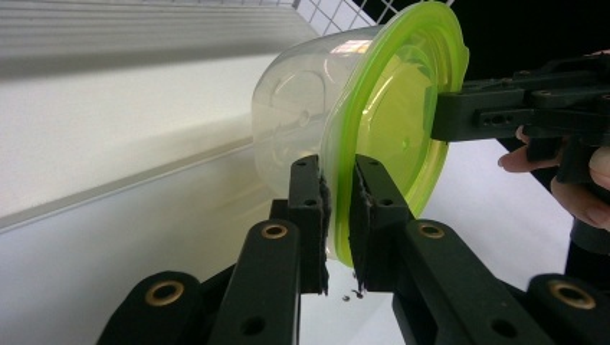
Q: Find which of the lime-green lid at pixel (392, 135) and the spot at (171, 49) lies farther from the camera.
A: spot at (171, 49)
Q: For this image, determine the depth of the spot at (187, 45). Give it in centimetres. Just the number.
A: 25.0
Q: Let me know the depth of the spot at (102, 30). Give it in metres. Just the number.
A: 0.217
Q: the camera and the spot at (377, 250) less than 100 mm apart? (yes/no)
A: Yes
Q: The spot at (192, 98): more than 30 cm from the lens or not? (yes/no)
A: No
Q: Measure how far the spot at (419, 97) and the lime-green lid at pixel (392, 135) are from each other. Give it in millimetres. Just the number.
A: 22
